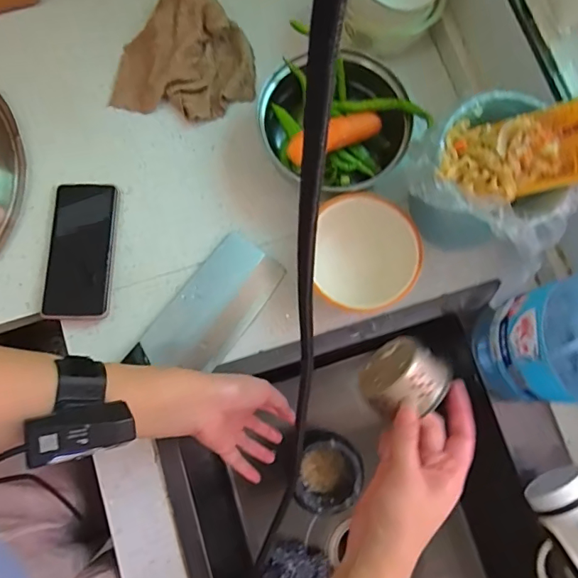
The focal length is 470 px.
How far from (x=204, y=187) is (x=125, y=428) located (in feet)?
1.103

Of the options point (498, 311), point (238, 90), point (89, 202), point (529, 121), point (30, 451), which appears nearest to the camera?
point (30, 451)

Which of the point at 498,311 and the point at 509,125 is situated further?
the point at 498,311

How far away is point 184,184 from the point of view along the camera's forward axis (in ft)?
1.930

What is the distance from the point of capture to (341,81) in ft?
1.894

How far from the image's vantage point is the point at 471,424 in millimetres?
382

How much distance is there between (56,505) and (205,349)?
227mm

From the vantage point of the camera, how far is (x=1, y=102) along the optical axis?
1.993ft

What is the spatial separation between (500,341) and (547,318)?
0.067 m

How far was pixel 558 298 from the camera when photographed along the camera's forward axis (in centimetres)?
43.2

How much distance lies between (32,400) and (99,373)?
0.172 ft

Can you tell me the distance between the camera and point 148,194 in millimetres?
588

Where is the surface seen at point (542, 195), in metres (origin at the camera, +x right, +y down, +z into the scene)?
(0.252, -0.093, 0.472)

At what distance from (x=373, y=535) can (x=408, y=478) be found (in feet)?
0.155

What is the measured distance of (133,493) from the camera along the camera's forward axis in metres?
0.524

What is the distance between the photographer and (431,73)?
2.208 ft

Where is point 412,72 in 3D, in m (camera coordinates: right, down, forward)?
(0.177, -0.310, 0.676)

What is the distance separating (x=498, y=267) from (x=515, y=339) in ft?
0.432

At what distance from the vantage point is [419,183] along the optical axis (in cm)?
47.1

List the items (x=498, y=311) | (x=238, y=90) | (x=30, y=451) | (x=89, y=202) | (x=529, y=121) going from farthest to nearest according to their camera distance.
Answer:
1. (x=238, y=90)
2. (x=89, y=202)
3. (x=498, y=311)
4. (x=529, y=121)
5. (x=30, y=451)

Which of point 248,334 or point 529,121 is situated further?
point 248,334

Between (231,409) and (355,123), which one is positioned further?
(355,123)

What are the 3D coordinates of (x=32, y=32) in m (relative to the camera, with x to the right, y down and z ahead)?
(-0.354, -0.354, 0.653)
